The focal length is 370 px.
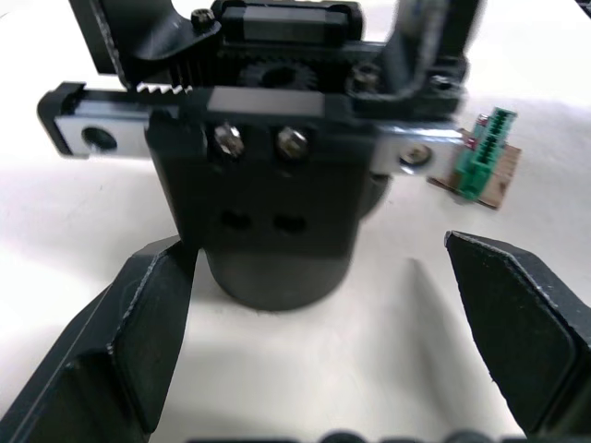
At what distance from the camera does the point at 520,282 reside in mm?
68

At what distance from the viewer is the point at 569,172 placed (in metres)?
0.140

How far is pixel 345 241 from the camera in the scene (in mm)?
75

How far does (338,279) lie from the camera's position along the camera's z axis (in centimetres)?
10.1

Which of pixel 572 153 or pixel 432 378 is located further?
pixel 572 153

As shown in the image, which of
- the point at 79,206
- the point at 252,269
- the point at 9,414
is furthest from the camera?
the point at 79,206

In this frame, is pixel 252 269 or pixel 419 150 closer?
pixel 419 150

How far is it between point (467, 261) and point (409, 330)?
0.083ft

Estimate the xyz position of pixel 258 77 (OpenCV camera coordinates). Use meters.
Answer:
(-0.007, -0.027, 0.069)

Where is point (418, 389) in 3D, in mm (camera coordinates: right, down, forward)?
(30, 42, 89)

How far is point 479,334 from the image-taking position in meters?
0.082

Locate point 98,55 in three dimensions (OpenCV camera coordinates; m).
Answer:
(-0.038, -0.031, 0.069)

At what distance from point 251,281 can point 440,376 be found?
5.3 cm

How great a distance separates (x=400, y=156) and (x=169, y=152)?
0.127 feet

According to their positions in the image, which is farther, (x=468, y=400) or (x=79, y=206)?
(x=79, y=206)

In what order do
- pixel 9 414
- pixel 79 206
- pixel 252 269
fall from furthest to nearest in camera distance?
pixel 79 206 > pixel 252 269 > pixel 9 414

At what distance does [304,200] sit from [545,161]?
0.128m

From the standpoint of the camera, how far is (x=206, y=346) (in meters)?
0.095

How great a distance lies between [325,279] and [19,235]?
103mm

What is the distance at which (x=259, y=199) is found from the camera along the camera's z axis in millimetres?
66

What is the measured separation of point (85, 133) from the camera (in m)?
0.067

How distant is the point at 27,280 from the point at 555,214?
0.572 feet

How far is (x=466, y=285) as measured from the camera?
0.289 feet
